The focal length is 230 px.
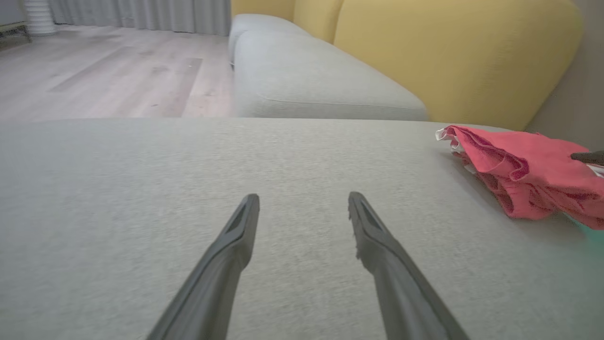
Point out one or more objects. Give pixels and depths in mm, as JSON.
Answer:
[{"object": "yellow backrest", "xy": [448, 56], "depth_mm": 693}, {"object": "garment", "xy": [528, 174], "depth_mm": 230}]

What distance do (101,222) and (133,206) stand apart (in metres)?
0.024

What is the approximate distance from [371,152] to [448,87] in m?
0.577

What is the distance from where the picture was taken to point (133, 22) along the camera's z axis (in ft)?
9.416

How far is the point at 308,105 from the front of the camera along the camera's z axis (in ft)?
1.928

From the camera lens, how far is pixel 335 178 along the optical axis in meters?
0.254

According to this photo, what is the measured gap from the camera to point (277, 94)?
1.917 ft

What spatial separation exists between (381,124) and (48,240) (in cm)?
43.7

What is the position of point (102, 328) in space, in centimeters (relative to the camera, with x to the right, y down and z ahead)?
(-11.4, 8.5, 12.5)

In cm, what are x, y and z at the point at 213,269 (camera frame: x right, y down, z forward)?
(-2.6, 2.6, 6.7)

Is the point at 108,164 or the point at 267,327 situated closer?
the point at 267,327

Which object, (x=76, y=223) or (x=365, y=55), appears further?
(x=365, y=55)

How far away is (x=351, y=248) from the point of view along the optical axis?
0.616ft

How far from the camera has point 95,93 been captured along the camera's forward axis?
1.225m

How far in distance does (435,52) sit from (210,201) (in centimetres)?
85.9

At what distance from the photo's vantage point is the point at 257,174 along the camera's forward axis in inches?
9.61

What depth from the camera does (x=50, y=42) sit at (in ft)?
6.389

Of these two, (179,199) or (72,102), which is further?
(72,102)
